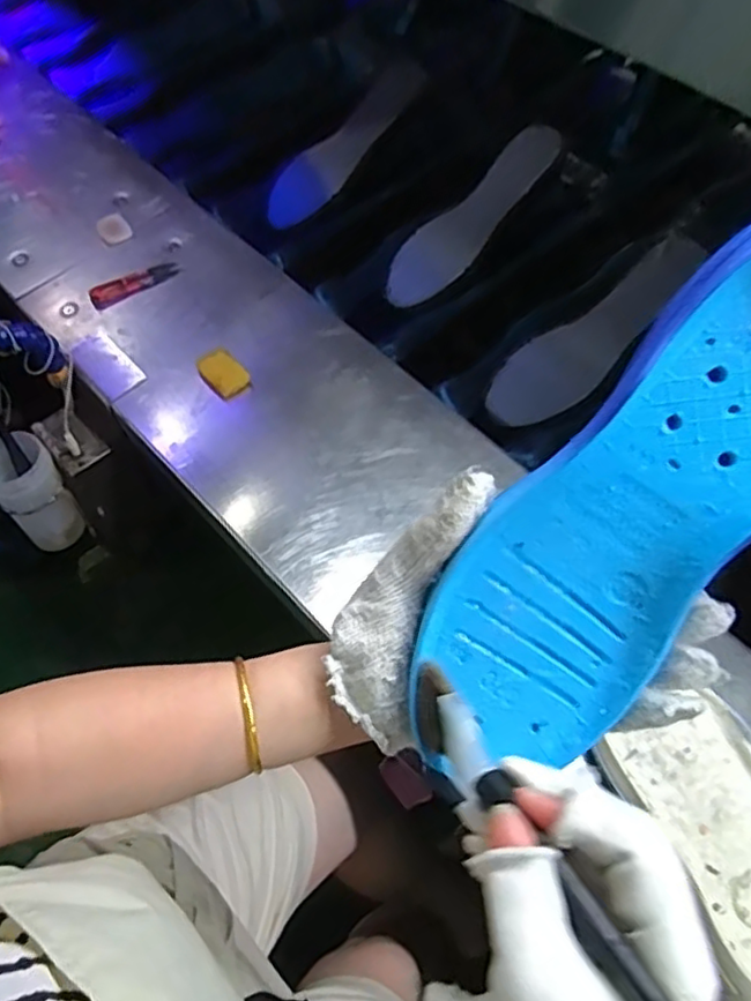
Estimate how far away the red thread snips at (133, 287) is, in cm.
80.6
